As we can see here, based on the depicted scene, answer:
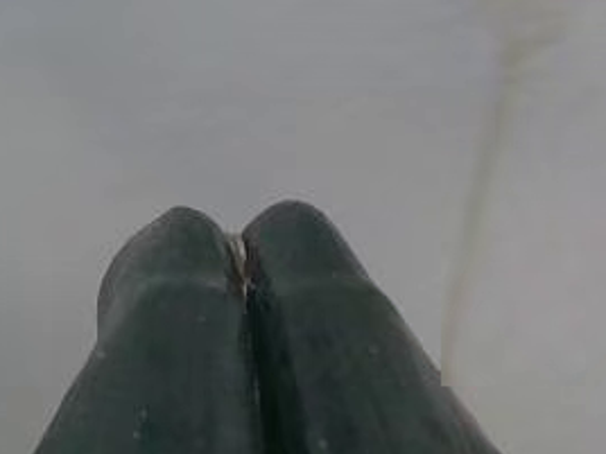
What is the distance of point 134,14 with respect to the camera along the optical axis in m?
0.523

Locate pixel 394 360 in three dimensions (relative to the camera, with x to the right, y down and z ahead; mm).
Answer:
(7, 10, 71)

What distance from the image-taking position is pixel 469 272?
0.565 m

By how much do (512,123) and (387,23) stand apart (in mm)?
86

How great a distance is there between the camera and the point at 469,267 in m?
0.563

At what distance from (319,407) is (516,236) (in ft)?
1.634

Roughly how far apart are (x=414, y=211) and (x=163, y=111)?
15.8 centimetres

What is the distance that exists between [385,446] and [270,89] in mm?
477

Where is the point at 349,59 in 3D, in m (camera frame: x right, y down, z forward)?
(0.024, -0.092, 0.516)

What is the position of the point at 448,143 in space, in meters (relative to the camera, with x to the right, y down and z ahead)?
(0.079, -0.046, 0.530)

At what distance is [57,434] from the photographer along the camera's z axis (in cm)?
6.4

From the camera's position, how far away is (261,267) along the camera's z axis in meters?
0.085

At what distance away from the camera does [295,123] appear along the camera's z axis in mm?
539

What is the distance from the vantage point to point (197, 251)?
8.4cm

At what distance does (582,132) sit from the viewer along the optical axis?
51.6 cm

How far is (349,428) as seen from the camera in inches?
2.54

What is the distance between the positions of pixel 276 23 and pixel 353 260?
0.440m

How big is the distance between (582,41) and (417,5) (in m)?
0.084
